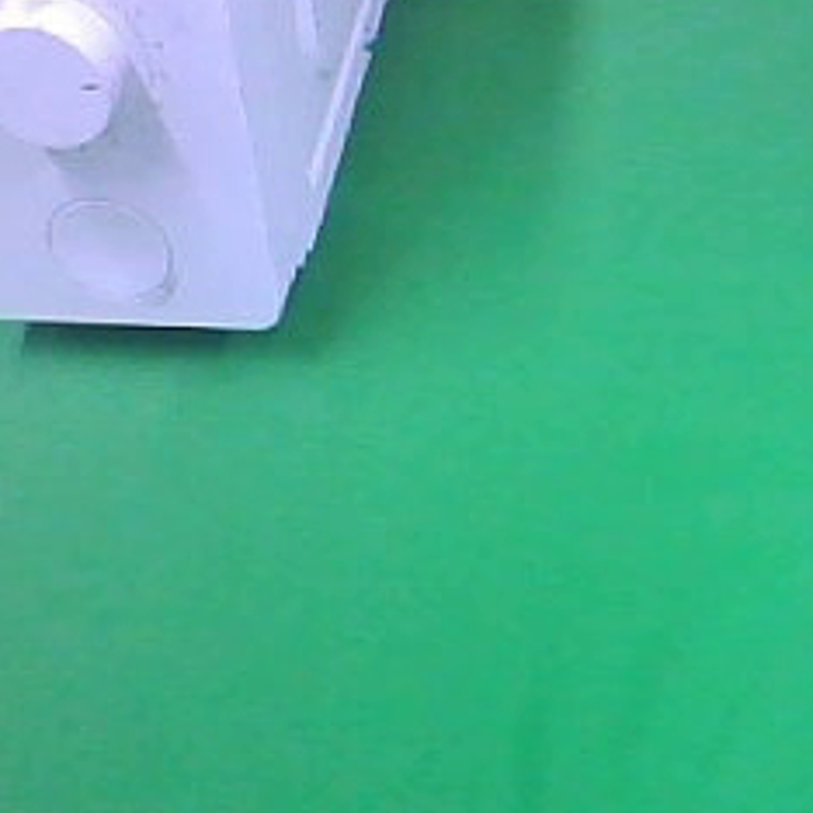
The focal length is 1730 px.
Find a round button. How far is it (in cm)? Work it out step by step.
Pixel: (109, 248)
Edges: (50, 250), (171, 250)
Size in pixels = 171 − 50 = 121 px
Real size ≈ 3.5 cm
Depth = focal length × real size ÷ size in pixels = 1730 × 3.5 ÷ 121 = 50.0 cm
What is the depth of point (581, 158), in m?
0.61
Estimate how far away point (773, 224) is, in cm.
58.4
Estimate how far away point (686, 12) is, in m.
0.68
